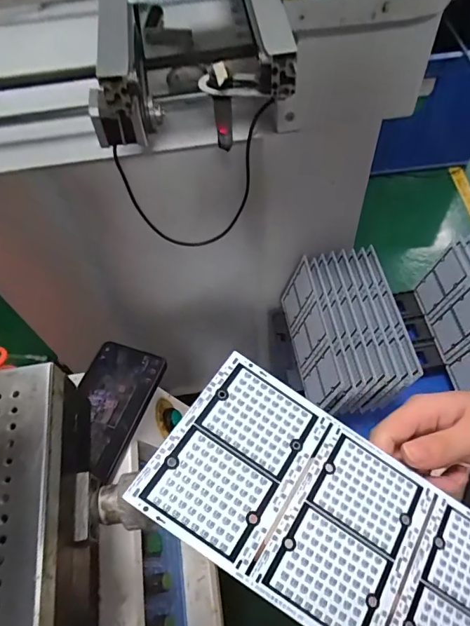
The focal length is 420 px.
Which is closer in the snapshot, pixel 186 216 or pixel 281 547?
pixel 281 547

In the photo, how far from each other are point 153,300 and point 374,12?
52.0 centimetres

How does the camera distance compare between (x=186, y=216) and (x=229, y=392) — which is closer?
(x=229, y=392)

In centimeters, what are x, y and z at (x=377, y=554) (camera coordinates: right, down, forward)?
(8.5, 14.5, 22.8)

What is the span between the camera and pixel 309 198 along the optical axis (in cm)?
65.1

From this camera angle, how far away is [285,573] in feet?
0.705

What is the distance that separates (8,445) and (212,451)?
11.2 centimetres

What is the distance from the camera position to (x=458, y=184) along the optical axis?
1.617 meters

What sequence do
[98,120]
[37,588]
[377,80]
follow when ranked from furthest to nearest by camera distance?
[377,80] → [98,120] → [37,588]

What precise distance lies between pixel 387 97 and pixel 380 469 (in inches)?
18.27

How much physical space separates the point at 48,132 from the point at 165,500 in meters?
0.530

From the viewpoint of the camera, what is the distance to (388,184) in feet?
5.282

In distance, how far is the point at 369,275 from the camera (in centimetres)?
67.4

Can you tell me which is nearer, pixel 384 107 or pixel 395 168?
pixel 384 107

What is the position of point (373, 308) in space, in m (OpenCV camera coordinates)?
(0.212, -0.002, 0.646)

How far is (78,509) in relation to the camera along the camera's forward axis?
241 millimetres

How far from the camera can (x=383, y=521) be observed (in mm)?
240

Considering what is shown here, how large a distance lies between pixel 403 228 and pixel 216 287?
3.320 feet

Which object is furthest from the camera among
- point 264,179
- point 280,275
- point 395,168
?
point 395,168

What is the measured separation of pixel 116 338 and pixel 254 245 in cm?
33.6

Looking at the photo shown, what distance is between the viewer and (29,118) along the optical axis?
0.594 m

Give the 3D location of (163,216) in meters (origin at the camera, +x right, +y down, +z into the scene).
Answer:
(-0.101, -0.131, 0.658)

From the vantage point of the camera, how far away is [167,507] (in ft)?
0.734
